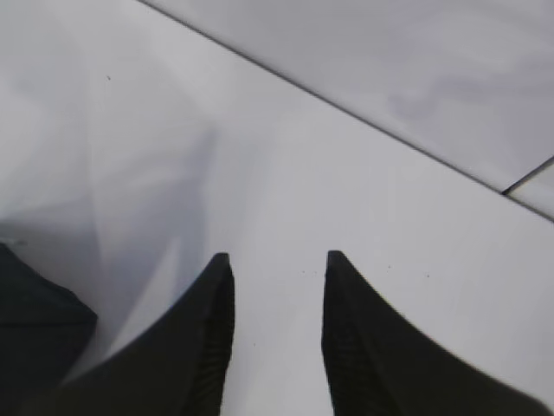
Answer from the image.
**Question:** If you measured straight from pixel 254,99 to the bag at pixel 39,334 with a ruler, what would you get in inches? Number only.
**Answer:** 7.8

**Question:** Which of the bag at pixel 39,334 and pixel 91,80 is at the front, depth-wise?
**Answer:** bag at pixel 39,334

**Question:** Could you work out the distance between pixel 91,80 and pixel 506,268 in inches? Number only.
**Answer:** 12.7

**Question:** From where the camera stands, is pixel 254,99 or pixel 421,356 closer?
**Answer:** pixel 421,356

